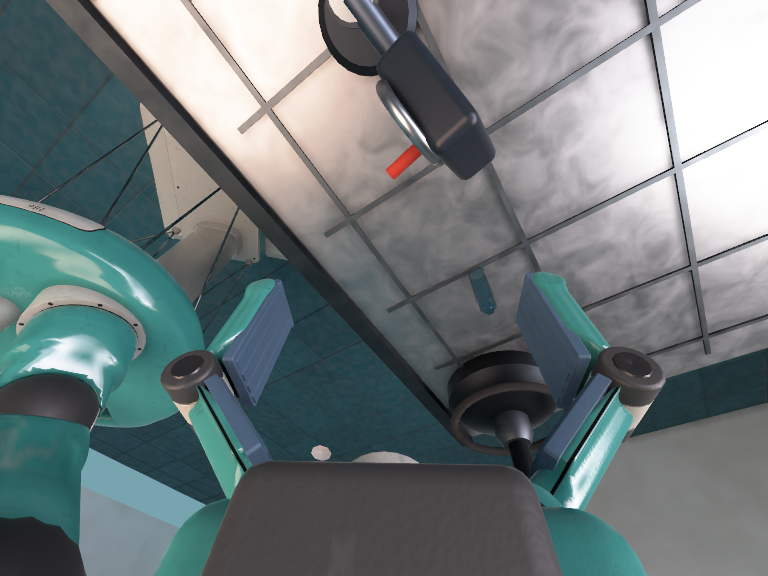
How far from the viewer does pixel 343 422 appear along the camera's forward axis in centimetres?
226.9

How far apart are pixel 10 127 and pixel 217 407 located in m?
1.936

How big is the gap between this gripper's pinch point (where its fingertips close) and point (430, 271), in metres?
0.418

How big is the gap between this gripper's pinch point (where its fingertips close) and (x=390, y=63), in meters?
0.183

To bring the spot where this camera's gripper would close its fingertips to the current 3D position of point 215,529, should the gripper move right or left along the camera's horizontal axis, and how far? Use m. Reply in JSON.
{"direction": "left", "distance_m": 0.032}

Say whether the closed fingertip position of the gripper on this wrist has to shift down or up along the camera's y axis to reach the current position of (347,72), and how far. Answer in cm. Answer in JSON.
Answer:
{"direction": "up", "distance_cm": 26.6}

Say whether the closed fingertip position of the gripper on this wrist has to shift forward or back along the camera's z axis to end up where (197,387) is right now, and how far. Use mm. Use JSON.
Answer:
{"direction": "back", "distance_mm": 47}

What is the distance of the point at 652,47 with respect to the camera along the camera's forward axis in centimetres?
36.5

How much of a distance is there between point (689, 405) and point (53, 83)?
3.512 meters

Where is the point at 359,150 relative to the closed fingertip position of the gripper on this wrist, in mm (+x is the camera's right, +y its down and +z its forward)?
(-41, -192, 306)

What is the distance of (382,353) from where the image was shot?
2.106ft

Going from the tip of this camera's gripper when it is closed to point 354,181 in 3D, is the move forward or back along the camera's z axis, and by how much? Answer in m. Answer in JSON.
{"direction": "forward", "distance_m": 0.330}

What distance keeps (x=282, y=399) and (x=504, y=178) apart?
2.093m

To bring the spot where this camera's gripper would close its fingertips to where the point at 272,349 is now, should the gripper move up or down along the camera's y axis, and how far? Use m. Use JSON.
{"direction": "down", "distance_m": 0.019}

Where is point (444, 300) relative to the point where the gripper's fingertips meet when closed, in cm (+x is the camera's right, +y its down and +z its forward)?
(10.1, 1.8, 44.4)

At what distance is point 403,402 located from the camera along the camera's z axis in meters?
2.113

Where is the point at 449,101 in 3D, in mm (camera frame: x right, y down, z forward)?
(42, -119, 207)

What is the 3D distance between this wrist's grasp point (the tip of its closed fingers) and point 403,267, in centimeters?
41.1

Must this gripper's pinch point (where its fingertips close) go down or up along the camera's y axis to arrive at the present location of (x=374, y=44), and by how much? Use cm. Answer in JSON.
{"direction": "up", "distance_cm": 19.3}

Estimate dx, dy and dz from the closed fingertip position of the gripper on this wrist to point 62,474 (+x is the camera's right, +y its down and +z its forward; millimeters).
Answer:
(-248, 135, 106)
